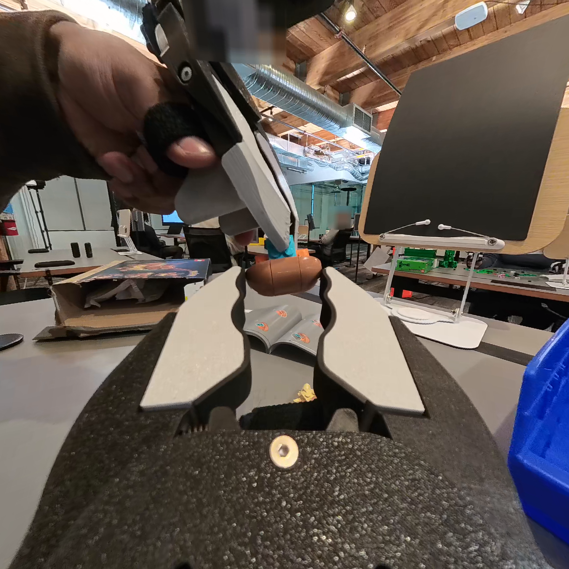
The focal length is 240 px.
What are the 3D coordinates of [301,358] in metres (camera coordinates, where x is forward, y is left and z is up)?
(0.344, -0.025, -0.106)

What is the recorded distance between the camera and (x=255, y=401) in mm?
260

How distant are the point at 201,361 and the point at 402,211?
1.851 feet

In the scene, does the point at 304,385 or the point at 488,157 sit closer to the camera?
the point at 304,385

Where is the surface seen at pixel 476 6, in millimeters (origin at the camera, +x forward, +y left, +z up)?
(2207, -1771, 2571)

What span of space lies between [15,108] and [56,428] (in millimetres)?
256

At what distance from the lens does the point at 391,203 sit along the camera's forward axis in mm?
543

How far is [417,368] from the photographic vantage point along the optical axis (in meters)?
0.073

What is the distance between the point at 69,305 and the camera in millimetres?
465

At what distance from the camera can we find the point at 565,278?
1.256 metres

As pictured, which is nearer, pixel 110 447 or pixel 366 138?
pixel 110 447

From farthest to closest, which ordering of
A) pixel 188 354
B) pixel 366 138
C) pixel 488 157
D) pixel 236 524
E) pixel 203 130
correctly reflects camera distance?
1. pixel 366 138
2. pixel 488 157
3. pixel 203 130
4. pixel 188 354
5. pixel 236 524

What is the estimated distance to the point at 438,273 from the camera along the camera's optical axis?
1.604 meters

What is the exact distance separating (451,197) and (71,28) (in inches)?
21.85

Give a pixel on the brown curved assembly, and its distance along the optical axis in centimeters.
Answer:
(281, 275), 13.3 centimeters

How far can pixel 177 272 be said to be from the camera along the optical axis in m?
0.537

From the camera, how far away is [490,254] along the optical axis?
1982 mm

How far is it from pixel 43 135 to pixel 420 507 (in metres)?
0.245
